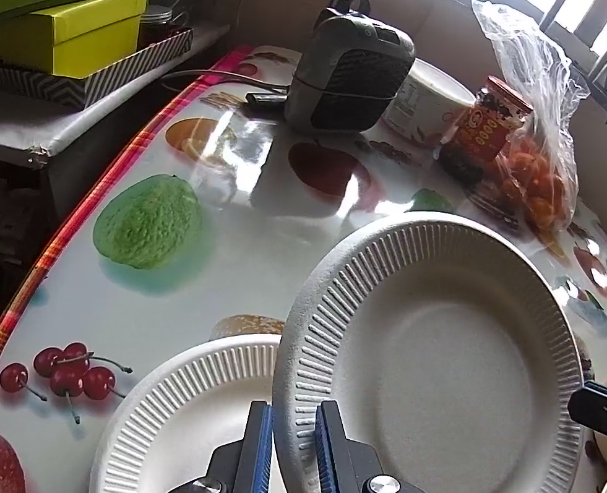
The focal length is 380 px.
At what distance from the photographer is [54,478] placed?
0.129 metres

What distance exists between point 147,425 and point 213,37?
618 millimetres

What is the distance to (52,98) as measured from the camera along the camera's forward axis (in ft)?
1.060

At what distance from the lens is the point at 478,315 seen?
173 mm

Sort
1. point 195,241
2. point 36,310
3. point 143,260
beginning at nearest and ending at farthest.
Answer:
1. point 36,310
2. point 143,260
3. point 195,241

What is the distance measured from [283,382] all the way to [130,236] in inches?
6.61

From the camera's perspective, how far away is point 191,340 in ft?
0.668

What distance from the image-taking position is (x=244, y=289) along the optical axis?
0.781ft

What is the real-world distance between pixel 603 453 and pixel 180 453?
359 mm

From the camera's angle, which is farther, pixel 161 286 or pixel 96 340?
pixel 161 286

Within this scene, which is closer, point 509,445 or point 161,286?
point 509,445

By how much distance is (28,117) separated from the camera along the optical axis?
11.93 inches

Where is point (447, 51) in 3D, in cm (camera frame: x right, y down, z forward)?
(25.5, -36.2, 58.8)

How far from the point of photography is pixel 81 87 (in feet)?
1.017

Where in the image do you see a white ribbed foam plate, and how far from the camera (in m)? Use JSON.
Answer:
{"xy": [441, 372], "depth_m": 0.152}

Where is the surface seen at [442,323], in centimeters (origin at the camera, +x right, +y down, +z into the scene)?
(6.4, 3.3, 16.4)

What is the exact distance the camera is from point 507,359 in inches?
6.58

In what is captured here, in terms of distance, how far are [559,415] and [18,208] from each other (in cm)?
66.8
